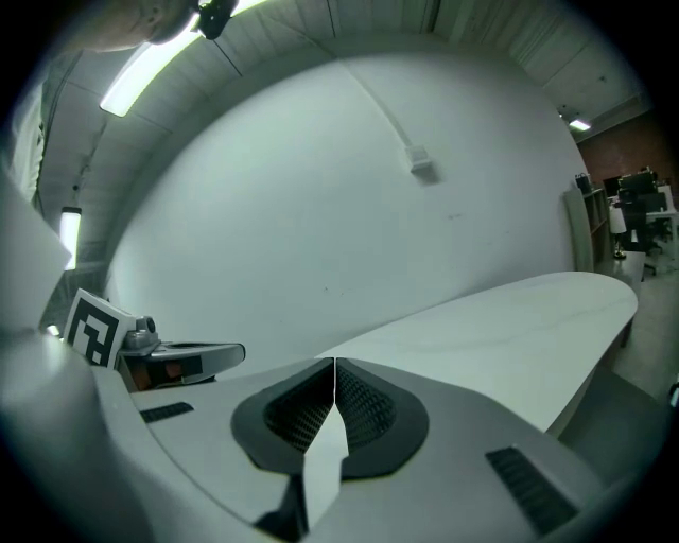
[request] does the camera sit more than 40 cm from the point at (x=202, y=307)
[reply] Yes.
[request] The point at (x=197, y=224) or the point at (x=435, y=272): which one is nearer the camera?
[reply] The point at (x=435, y=272).
[request] Find out if the point at (x=283, y=211) is farther than 30 cm from the camera
[reply] Yes.
[request] What's the camera depth reading for the point at (x=354, y=195)? A rough figure will do.
[reply] About 57 cm.
[request] What is the distance between the camera and the point at (x=430, y=345)? A rough figure will do.
[reply] About 38 cm.
[request] distance camera the point at (x=340, y=163)
A rough figure will do.
[reply] About 56 cm.
